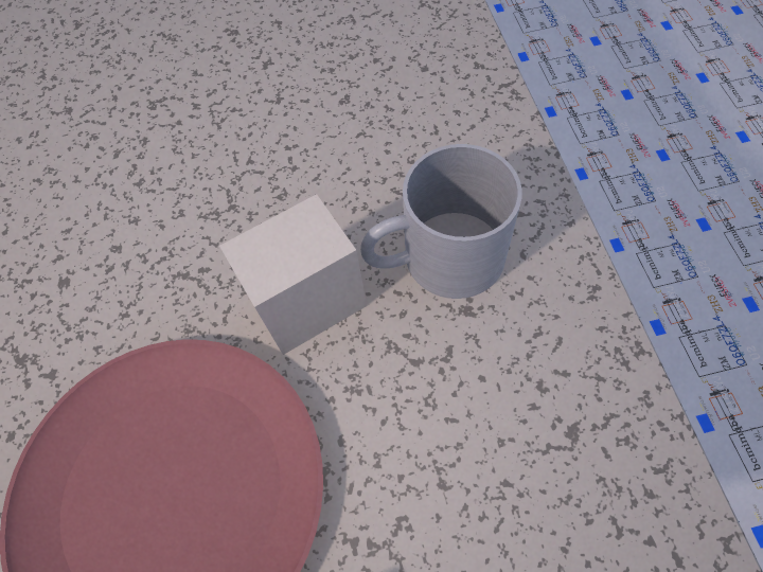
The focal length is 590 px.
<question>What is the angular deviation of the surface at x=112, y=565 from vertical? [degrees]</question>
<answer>About 90°</answer>
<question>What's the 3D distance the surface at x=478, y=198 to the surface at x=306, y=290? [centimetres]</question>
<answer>About 16.8 cm</answer>
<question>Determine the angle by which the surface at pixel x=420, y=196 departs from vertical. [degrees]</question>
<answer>About 0°</answer>
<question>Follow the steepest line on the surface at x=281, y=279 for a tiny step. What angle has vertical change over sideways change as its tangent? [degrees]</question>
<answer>About 0°</answer>
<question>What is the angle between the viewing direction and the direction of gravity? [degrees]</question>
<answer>About 27°</answer>
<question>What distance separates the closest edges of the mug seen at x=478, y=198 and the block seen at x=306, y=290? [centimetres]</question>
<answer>About 1.0 cm</answer>
